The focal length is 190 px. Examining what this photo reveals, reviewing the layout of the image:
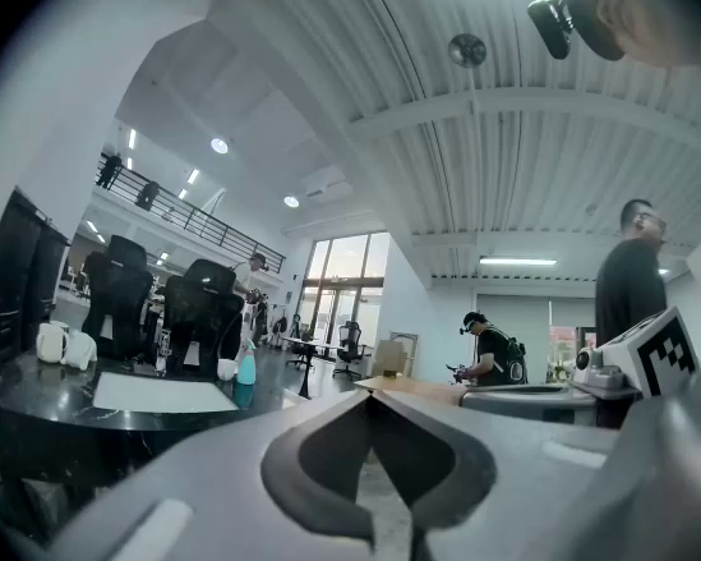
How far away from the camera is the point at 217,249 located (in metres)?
5.419

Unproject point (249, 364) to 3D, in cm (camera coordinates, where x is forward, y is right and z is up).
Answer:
(77.3, -45.8, -36.9)

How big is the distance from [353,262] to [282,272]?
2.876 metres

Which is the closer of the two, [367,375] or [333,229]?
[367,375]

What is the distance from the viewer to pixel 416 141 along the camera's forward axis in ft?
4.867

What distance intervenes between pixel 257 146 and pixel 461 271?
252.35 inches

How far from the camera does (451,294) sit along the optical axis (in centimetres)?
411.4

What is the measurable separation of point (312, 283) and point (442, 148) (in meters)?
5.945

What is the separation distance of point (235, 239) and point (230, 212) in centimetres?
92.7

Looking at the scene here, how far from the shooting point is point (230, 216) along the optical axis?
5895mm

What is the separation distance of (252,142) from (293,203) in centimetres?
230.1

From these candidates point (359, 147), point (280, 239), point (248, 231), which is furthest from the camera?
point (280, 239)

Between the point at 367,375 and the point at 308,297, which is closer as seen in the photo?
the point at 367,375

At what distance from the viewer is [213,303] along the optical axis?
111.4cm

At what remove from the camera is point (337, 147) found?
4.924ft

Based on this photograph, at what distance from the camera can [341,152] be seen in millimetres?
1547

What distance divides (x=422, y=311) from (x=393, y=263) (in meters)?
1.498

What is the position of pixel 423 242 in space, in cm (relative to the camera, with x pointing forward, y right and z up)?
(286.6, 112.9, 61.4)

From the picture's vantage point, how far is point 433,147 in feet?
4.904

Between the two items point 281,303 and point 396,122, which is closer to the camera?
point 396,122

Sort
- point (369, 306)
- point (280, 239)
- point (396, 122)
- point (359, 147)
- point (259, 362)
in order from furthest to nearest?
point (280, 239)
point (369, 306)
point (259, 362)
point (359, 147)
point (396, 122)

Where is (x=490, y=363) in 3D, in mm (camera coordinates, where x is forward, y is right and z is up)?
(1216, 1111, -653)

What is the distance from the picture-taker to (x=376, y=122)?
1268 millimetres
